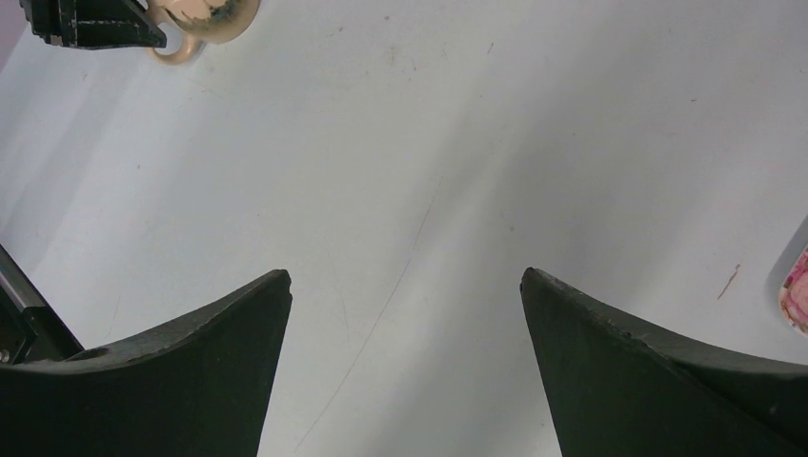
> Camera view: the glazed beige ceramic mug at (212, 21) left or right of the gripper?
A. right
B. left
B
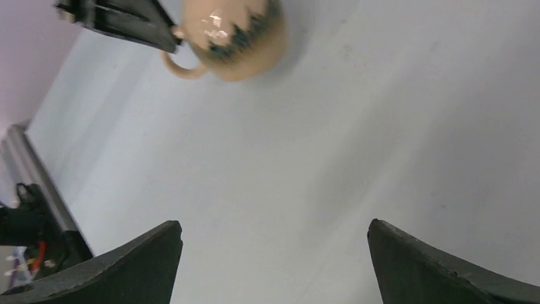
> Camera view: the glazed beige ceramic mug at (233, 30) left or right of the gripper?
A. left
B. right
A
